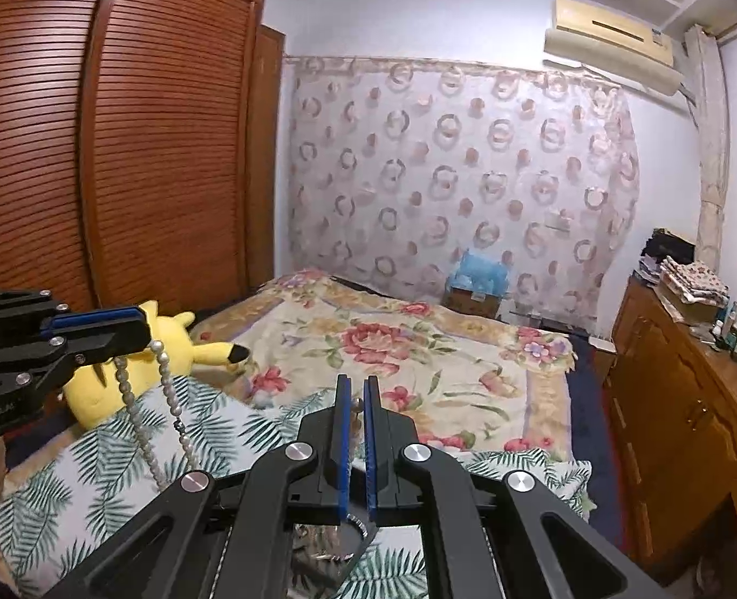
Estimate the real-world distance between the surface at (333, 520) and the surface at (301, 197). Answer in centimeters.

~240 cm

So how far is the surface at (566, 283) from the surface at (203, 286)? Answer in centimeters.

Approximately 196 cm.

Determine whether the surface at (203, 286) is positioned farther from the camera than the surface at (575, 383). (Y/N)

Y.

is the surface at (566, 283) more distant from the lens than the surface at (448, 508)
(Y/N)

Y.

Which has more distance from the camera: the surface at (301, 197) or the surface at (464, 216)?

That's the surface at (301, 197).

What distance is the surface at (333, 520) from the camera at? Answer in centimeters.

Close to 7 cm.

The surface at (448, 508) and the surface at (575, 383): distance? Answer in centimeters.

~125 cm

